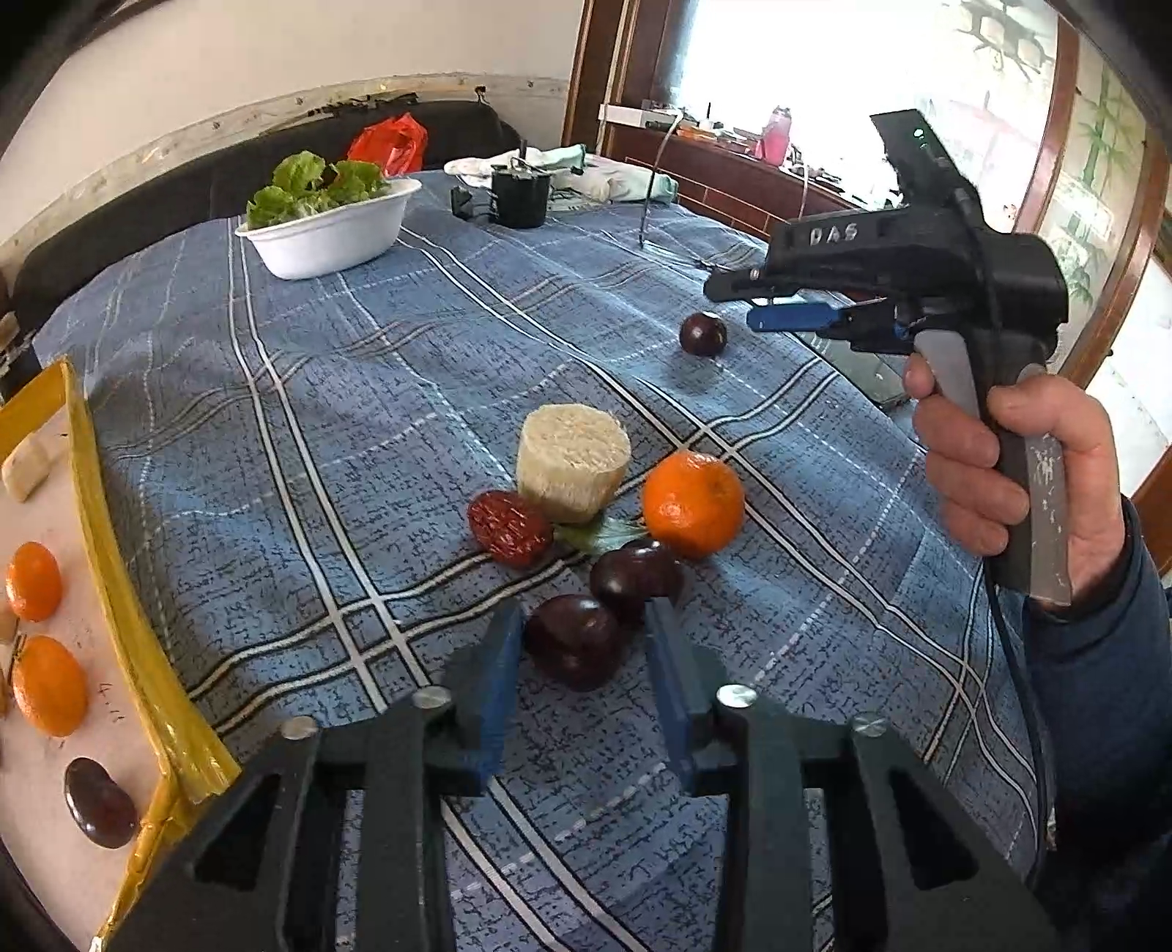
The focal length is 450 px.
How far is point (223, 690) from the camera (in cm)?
9.4
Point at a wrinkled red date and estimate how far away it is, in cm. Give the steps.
Location: (506, 523)
Opposite edges: (486, 549), (532, 503)
Size in pixels = sqrt((532 - 486)**2 + (549 - 503)**2) = 65 px
True size ~ 2.1 cm
Distance from the camera = focal length * true size / size in pixels = 450 * 2.1 / 65 = 14.5 cm
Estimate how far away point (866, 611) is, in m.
0.15
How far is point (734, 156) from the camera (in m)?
0.84
